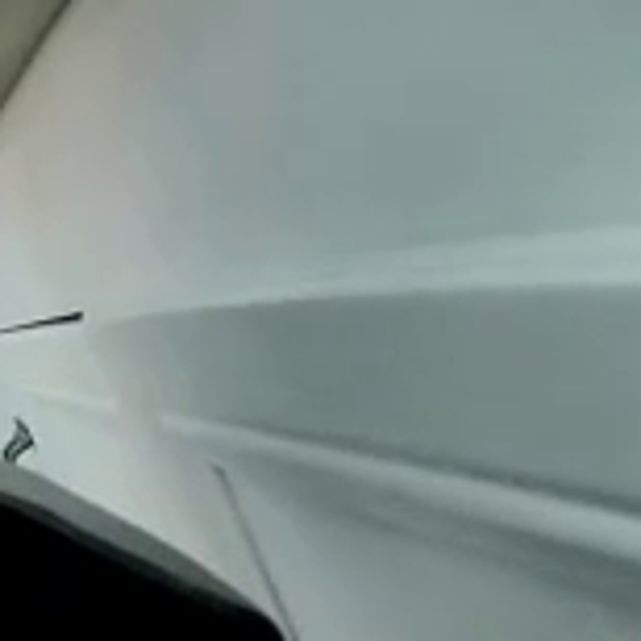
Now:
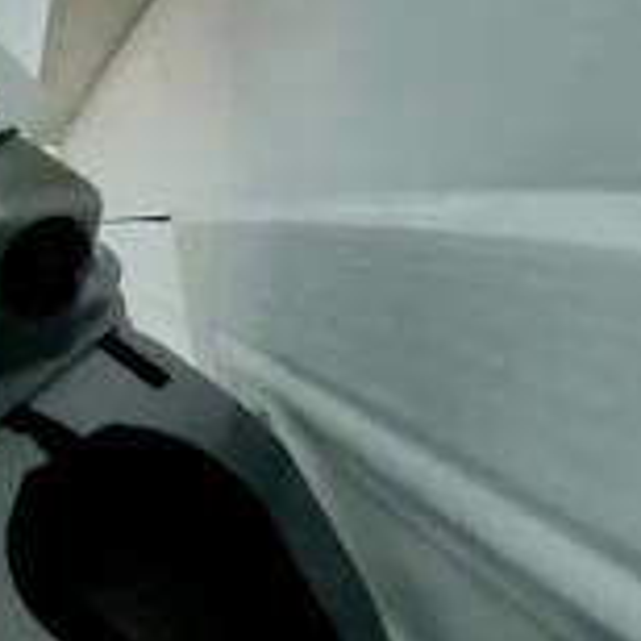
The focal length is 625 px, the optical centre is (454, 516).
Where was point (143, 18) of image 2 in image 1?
out of view
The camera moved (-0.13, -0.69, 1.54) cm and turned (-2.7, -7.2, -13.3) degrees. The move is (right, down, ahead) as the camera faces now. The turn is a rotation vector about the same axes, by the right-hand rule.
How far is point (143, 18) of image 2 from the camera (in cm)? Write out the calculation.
Match in image 1: out of view, so can't triangulate
Estimated depth ~ 19.7 cm
